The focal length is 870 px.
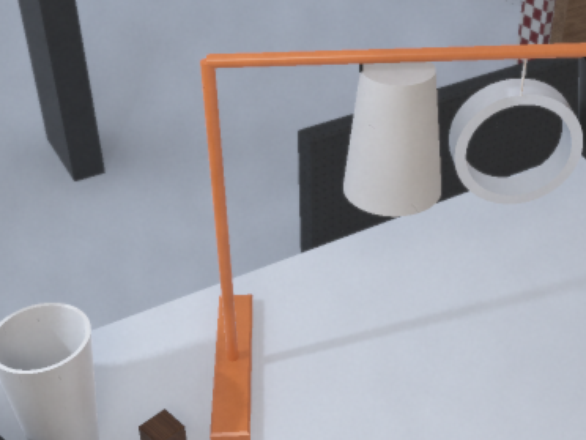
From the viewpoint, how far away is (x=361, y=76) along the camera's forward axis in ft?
1.886

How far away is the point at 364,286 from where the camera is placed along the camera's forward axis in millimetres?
813

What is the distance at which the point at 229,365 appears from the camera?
720 mm

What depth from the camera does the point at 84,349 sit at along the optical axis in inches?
23.69

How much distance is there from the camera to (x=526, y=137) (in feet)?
5.758

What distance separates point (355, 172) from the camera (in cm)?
60.6

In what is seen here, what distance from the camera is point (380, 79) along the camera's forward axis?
56.4 centimetres

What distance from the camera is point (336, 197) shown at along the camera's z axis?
1.574m

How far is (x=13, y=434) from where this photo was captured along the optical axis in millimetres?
684
